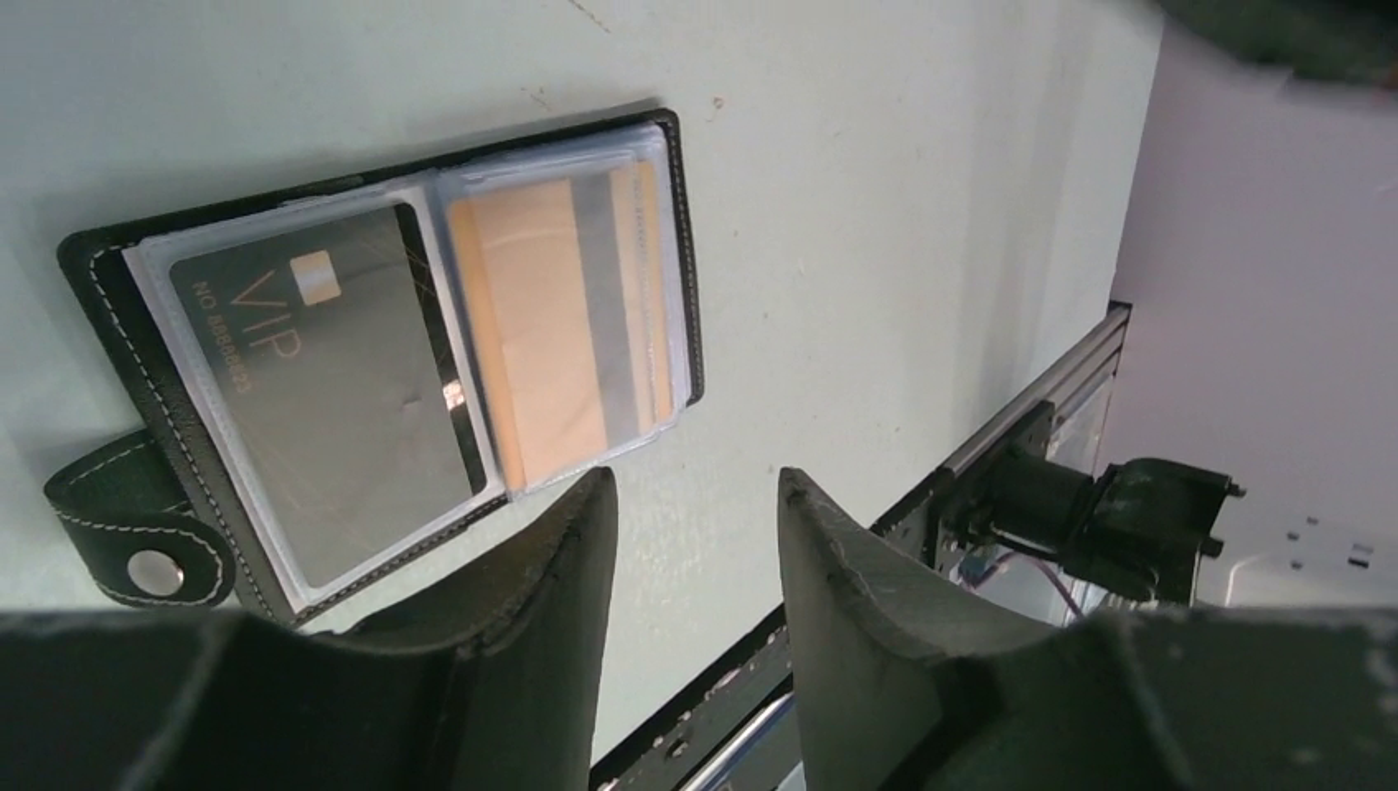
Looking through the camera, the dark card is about 16.0 centimetres away.
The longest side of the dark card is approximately 8.6 centimetres.
